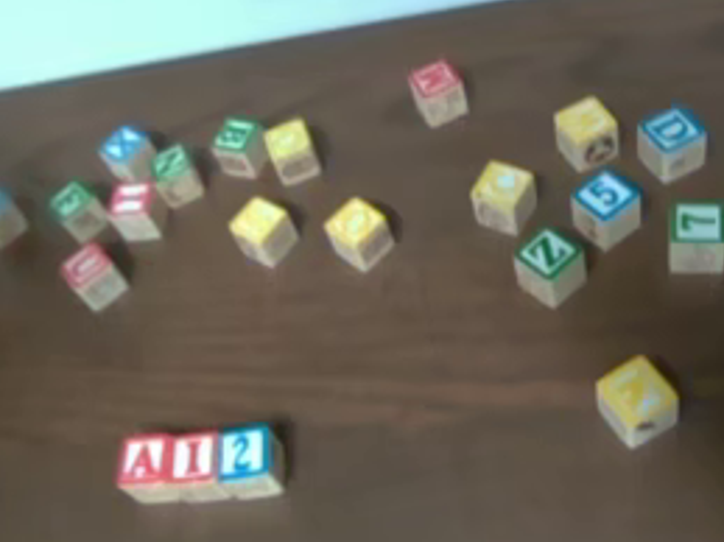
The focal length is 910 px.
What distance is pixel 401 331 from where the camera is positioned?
566 mm

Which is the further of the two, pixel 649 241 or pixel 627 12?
pixel 627 12

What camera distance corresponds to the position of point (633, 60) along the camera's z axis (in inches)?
25.18

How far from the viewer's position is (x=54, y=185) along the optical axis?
714mm

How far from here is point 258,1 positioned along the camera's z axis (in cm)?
71.8

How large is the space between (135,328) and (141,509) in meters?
0.130

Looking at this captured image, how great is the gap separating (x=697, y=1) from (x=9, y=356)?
0.552m

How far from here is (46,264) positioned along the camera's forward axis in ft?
2.196

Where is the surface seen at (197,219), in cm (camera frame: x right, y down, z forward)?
(-12.1, -3.8, 65.7)

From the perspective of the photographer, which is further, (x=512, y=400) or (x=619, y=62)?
(x=619, y=62)

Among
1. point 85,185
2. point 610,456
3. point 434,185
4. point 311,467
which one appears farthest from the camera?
point 85,185

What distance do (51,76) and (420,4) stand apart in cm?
33.6

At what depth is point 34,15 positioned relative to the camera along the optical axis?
0.735 meters

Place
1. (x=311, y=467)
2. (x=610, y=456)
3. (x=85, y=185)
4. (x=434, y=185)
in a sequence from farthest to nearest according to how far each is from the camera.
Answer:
(x=85, y=185), (x=434, y=185), (x=311, y=467), (x=610, y=456)

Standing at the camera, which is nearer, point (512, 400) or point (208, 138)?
point (512, 400)

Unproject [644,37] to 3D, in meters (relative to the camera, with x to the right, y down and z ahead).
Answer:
(0.201, -0.167, 0.648)

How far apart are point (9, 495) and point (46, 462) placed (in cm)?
2.9

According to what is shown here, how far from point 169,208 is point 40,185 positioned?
0.130 meters

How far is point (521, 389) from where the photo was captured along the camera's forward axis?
526 millimetres

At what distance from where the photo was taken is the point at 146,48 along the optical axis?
762 mm

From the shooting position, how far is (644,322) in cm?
53.0

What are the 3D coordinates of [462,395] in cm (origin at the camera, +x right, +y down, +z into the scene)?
(5.7, 7.1, 53.3)

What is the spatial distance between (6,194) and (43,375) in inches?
6.05
